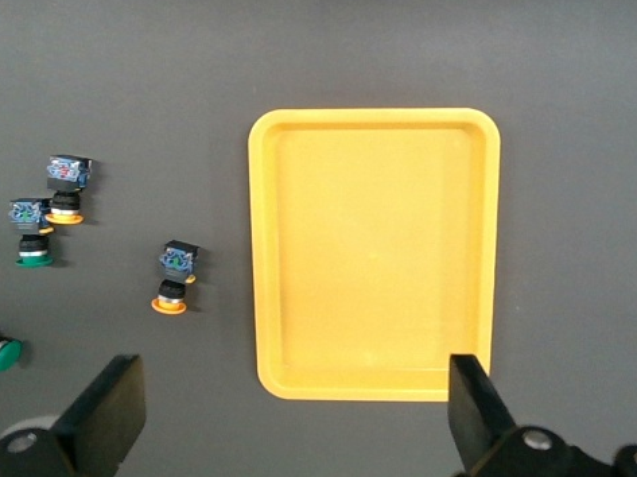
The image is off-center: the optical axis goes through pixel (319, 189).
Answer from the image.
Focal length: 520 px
[request] The camera defines the axes x right, y up, z backward. What's the position of the yellow buttons relative to it in cm?
[reply] [-28.9, -0.1, -58.8]
